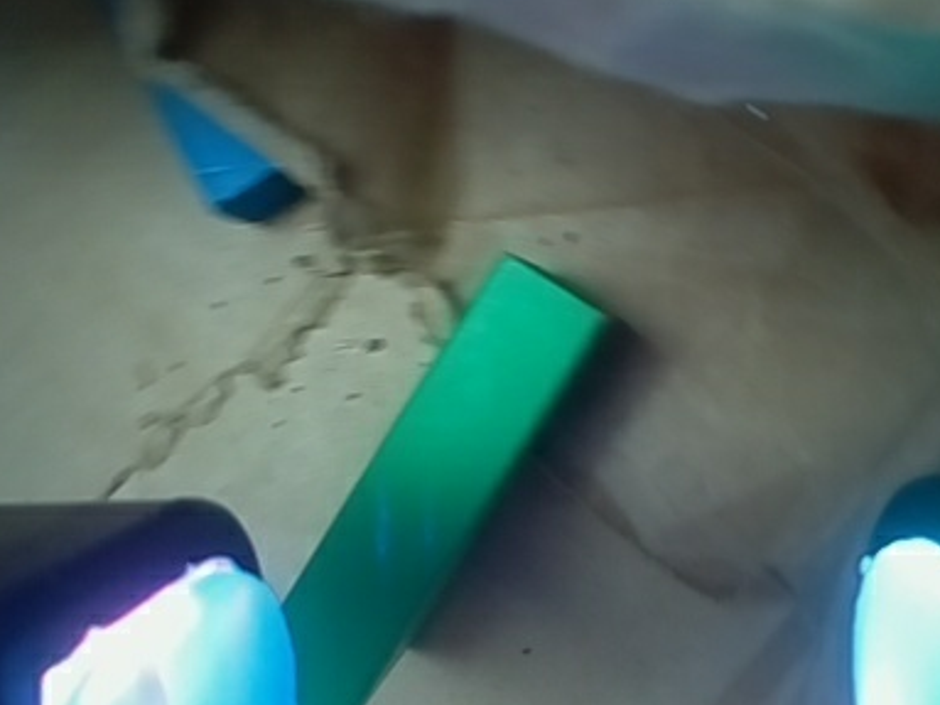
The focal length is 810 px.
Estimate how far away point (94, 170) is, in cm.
14.1
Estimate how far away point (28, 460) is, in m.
0.133
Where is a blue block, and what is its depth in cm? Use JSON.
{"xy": [217, 155], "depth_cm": 12.5}
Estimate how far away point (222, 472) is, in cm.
12.9
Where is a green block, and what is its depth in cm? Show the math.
Location: (447, 487)
Opposite edges: (371, 462), (476, 529)
Size in the image = √((476 − 371)² + (529 − 462)²) = 125 px
True size ≈ 1.5 cm
Distance = focal length × true size / size in the image = 810 × 1.5 / 125 = 9.7 cm
